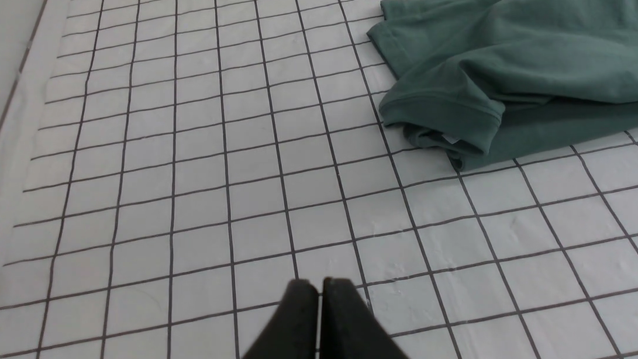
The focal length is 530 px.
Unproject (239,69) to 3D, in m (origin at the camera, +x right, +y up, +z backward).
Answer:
(-0.084, 0.116, -0.556)

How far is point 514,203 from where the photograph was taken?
412 mm

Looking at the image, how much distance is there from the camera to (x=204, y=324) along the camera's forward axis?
1.243 ft

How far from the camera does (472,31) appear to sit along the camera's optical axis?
50.2 centimetres

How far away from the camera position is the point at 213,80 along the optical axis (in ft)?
1.81

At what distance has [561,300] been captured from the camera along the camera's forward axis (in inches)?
13.99

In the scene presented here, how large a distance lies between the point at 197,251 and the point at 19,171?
214 millimetres

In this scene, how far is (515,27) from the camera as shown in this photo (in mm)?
471

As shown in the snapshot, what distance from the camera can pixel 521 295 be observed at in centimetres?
36.1

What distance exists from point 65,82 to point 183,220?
0.26 metres

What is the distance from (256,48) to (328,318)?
50.9cm

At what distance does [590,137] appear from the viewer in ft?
1.43

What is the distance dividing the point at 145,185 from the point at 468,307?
0.29 meters

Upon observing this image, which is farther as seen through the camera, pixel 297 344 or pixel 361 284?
pixel 361 284

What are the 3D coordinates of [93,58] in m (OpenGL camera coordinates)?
(-0.255, 0.137, -0.597)

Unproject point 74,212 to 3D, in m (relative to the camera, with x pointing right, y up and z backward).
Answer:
(-0.214, -0.029, -0.461)

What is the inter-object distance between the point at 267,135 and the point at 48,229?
206mm

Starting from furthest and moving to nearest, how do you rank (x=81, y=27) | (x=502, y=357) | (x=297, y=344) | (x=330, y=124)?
(x=81, y=27), (x=330, y=124), (x=502, y=357), (x=297, y=344)

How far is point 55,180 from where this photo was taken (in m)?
0.49

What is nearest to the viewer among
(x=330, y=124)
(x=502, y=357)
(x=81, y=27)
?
(x=502, y=357)

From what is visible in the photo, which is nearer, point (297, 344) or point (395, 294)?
point (297, 344)

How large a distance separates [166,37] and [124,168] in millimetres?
193

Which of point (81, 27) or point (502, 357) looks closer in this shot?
point (502, 357)
